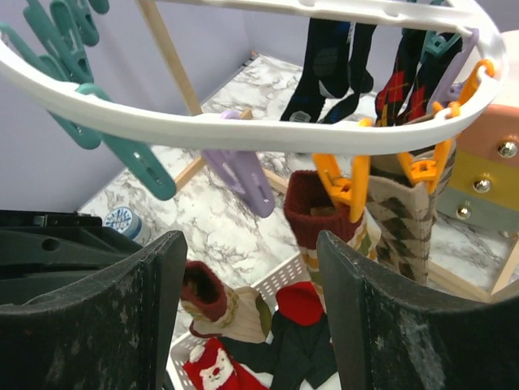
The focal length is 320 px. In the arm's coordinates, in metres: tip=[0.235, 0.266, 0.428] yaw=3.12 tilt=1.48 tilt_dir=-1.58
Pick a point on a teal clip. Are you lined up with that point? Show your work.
Teal clip: pixel (134, 153)
Where the gripper would land if lowered vertically: (306, 360)
Gap right in the picture ≈ -0.056 m
Gap up in the picture ≈ 0.043 m
Picture right, in the arm's axes = (cos(yaw), sin(yaw)) = (cos(3.12), sin(3.12)) = (-1.000, 0.022)
Picture up, in the arm's axes = (-sin(yaw), cos(yaw)) = (-0.022, -1.000)
Move = gap right × picture right + gap up × picture up = -0.056 × (-1.000, 0.022) + 0.043 × (-0.022, -1.000) = (0.055, -0.044) m
Target = tip + move = (0.235, 0.266) + (0.055, -0.044) = (0.290, 0.222) m
Distance to move = √(0.055² + (-0.044)²) = 0.070 m
Lined up (within 0.02 m)? 0.070 ≥ 0.02, so no
